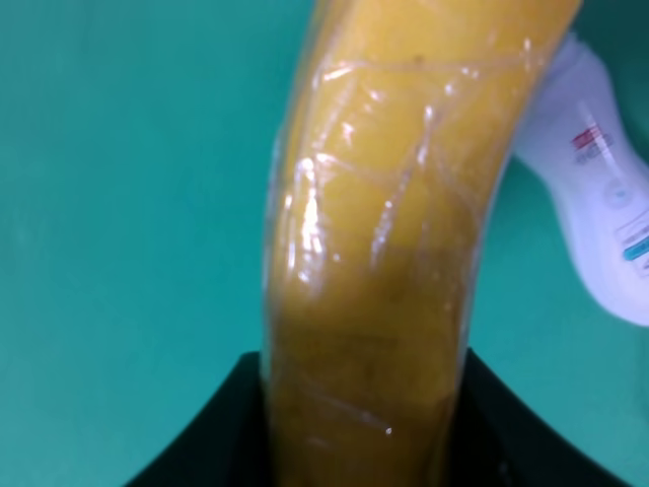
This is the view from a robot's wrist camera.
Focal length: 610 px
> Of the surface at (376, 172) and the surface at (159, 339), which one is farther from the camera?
The surface at (159, 339), I'd say.
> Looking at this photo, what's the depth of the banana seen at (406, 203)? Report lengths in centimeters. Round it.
Estimated at 8 cm.
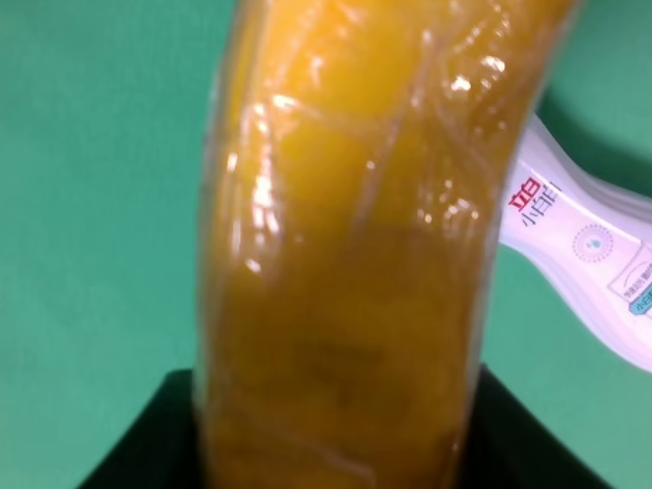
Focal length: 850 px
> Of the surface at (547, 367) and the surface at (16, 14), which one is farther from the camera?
The surface at (547, 367), I'd say.
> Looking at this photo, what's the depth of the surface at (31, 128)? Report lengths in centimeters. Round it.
Estimated at 27 cm.
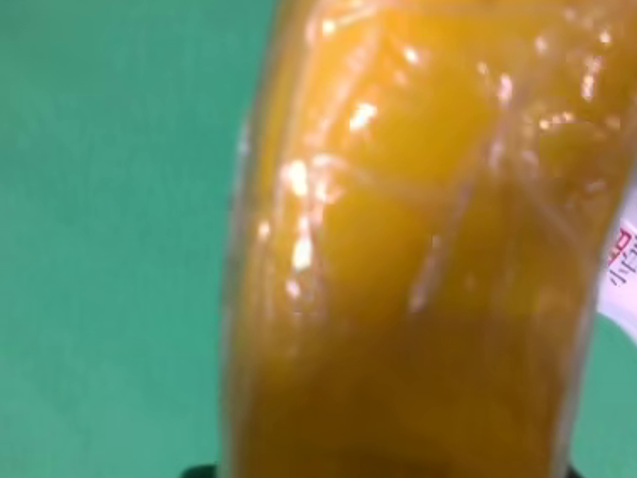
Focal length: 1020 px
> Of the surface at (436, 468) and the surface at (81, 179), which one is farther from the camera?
The surface at (81, 179), I'd say.
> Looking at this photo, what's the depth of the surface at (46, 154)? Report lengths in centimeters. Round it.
Estimated at 27 cm.
